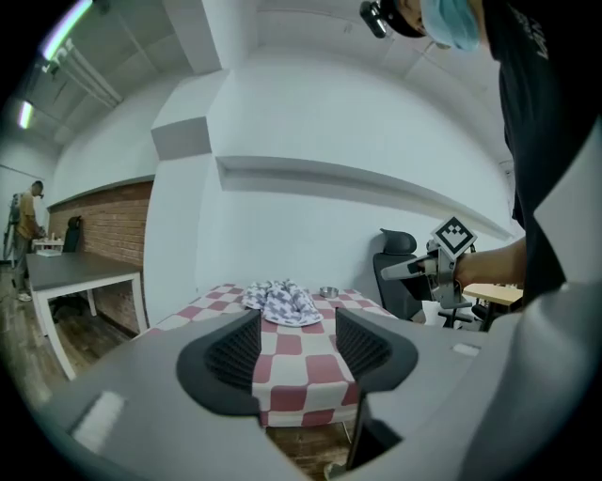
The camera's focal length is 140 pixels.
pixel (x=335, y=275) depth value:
86.3 cm
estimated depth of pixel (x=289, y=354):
27.8 cm
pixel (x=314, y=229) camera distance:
86.4 cm
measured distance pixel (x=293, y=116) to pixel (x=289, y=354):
113.6 cm
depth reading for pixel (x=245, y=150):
68.6 cm
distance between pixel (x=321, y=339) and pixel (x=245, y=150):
92.4 cm
